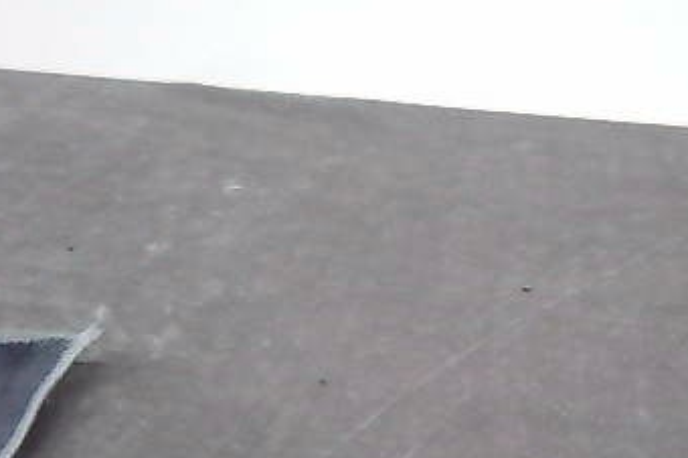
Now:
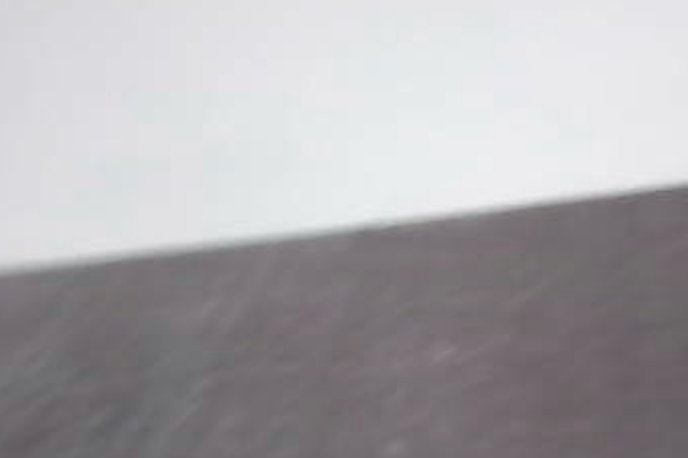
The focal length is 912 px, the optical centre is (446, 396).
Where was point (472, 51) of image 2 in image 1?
out of view
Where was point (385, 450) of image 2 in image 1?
[145, 247]
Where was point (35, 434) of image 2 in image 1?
out of view
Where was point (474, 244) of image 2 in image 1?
[289, 117]
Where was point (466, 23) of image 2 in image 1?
out of view
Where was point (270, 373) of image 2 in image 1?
[25, 171]
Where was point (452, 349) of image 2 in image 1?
[244, 185]
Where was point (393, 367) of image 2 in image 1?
[173, 188]
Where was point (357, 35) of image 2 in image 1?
out of view
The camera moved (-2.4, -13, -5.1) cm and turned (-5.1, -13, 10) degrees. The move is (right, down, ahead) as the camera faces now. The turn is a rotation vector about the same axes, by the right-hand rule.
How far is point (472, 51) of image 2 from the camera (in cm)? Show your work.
Match in image 1: out of view, so can't triangulate
Depth by eye ≈ 65.7 cm
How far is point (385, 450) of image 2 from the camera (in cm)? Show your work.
Match in image 1: (145, 247)
Lens distortion: small
Corrected for the turn = (145, 247) rotated by (5.1, 13, -10) degrees = (331, 207)
Shift in y = 207 − 450 = -243 px
Pixels from centre = 207 − 396 = -189 px
Depth = (focal length × move down − pixels from centre × move ahead) / shift = (912 × (-13) − (-189) × (-5.1)) / (-243) = (-11856 − 963.9) / (-243) = -12819.9 / (-243) = 52.8 cm
